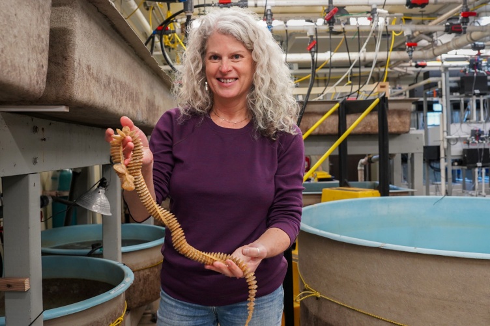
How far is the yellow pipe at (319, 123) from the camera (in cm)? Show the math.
Edges: (302, 138), (340, 102)
Real span ≈ 35.9 cm
Span in pixels = √((340 - 302)² + (138 - 102)²) = 52 px
Focal length ≈ 440 px
Distance = focal length × real span / span in pixels = 440 × 35.9 / 52 = 303.8 cm
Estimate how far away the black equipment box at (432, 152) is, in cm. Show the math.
Edges: (431, 145), (431, 161)
Real span ≈ 24.3 cm
Span in pixels = 161 - 145 = 16 px
Distance = focal length × real span / span in pixels = 440 × 24.3 / 16 = 668.2 cm
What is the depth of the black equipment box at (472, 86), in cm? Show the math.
Edges: (459, 85), (487, 85)
Real span ≈ 37.5 cm
Span in pixels = 487 - 459 = 28 px
Distance = focal length × real span / span in pixels = 440 × 37.5 / 28 = 589.3 cm
